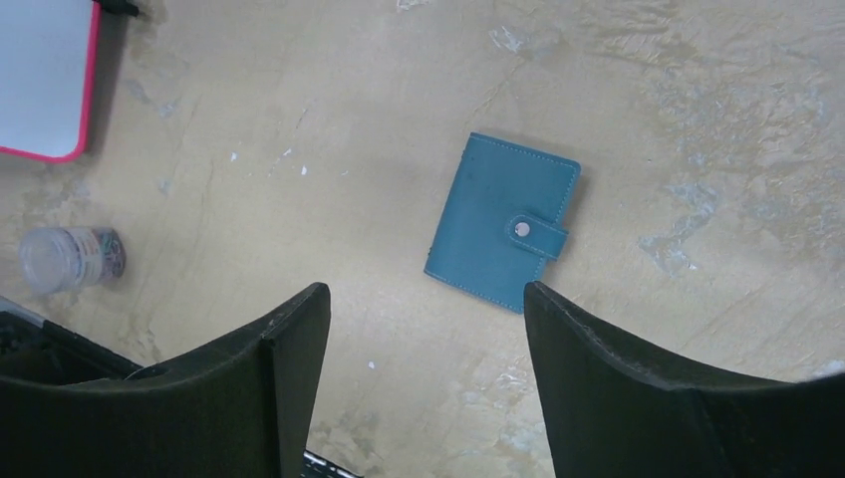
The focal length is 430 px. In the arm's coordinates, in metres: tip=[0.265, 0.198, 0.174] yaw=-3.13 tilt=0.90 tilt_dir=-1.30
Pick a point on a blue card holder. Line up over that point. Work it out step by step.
Blue card holder: pixel (500, 236)
Spot straight below the gripper: (496, 261)
Gap right in the picture: about 0.003 m
Gap up in the picture: about 0.017 m
Picture right, in the arm's axes = (cos(yaw), sin(yaw)) = (cos(-3.13), sin(-3.13)) = (-1.000, -0.012)
Picture up, in the arm's axes = (-sin(yaw), cos(yaw)) = (0.012, -1.000)
Move = gap right * picture right + gap up * picture up = 0.003 * (-1.000, -0.012) + 0.017 * (0.012, -1.000) = (-0.003, -0.017) m
Target = tip + move = (0.265, 0.198) + (-0.003, -0.017) = (0.262, 0.181) m
Length of the move = sqrt((-0.003)^2 + (-0.017)^2) = 0.017 m
Lined up before moving (within 0.02 m)? 0.017 < 0.02, so yes
